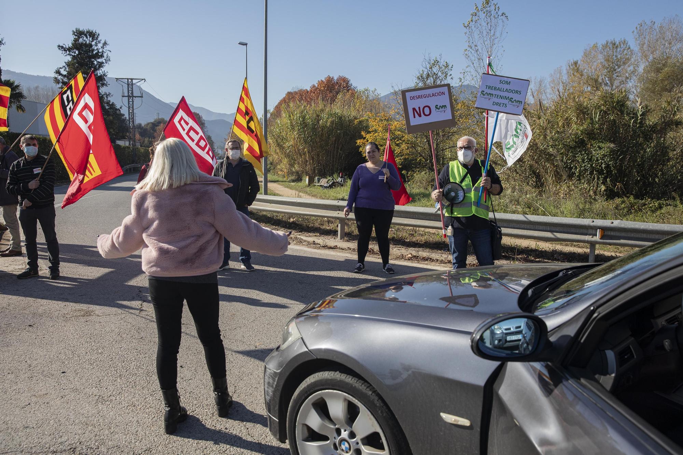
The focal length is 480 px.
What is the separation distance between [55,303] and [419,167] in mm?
15275

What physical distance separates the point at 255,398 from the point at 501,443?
218 centimetres

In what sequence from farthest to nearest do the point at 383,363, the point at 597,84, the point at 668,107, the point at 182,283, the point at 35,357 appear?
the point at 597,84
the point at 668,107
the point at 35,357
the point at 182,283
the point at 383,363

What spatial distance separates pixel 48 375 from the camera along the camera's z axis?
12.3 feet

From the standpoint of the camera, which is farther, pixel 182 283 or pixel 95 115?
pixel 95 115

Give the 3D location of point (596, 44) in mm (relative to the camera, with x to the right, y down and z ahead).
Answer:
(18541, -13288, 34625)

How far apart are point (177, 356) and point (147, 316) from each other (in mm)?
1362

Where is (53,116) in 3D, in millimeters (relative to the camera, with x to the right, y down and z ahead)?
(-4636, -1779, 7652)

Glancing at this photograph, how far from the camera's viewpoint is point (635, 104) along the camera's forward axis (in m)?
13.4

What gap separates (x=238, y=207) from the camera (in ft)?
23.6

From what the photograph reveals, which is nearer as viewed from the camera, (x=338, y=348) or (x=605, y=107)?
(x=338, y=348)

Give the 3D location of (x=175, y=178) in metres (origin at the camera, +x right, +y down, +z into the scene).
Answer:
(-0.99, -0.30, 2.84)

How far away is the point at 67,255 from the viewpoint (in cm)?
799

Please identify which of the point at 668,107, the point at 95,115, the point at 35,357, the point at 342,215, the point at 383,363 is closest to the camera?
the point at 383,363

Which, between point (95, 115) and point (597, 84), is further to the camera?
point (597, 84)

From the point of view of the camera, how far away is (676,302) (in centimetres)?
214

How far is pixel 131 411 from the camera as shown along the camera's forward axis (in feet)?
10.7

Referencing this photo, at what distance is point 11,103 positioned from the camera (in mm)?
31359

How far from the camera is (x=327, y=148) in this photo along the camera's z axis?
75.2ft

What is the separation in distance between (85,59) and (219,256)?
5376cm

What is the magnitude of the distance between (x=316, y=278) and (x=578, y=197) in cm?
693

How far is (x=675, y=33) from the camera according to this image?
3288cm

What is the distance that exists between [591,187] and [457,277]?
402 inches
